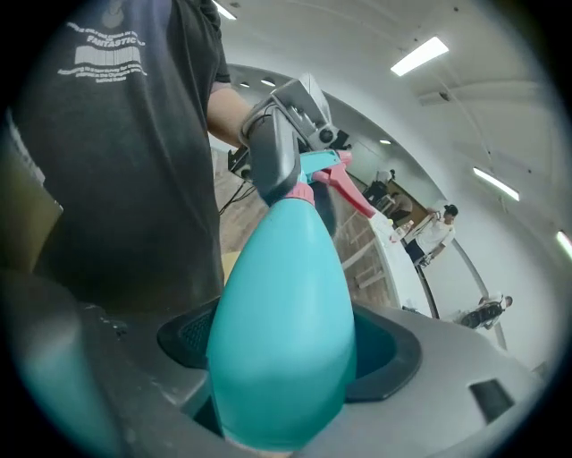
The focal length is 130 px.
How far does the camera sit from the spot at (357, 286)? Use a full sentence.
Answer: The spot at (357, 286) lies at roughly 1.87 m from the camera.
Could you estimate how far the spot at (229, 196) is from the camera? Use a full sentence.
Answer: The distance from the camera to the spot at (229, 196) comes out to 2.08 m.
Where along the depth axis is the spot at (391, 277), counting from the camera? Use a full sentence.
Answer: The spot at (391, 277) appears at a camera distance of 0.86 m.
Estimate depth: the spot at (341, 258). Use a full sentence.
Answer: In camera coordinates, the spot at (341, 258) has a depth of 2.20 m.
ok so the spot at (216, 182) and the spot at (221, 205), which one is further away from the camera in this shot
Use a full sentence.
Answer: Of the spot at (216, 182) and the spot at (221, 205), the more remote from the camera is the spot at (216, 182).
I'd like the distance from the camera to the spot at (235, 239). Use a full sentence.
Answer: The camera is separated from the spot at (235, 239) by 1.62 m.
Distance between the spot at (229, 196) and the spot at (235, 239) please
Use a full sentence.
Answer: The distance from the spot at (229, 196) to the spot at (235, 239) is 0.84 m.
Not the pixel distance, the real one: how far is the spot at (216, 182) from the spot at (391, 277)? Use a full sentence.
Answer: The distance of the spot at (216, 182) from the spot at (391, 277) is about 2.69 m.
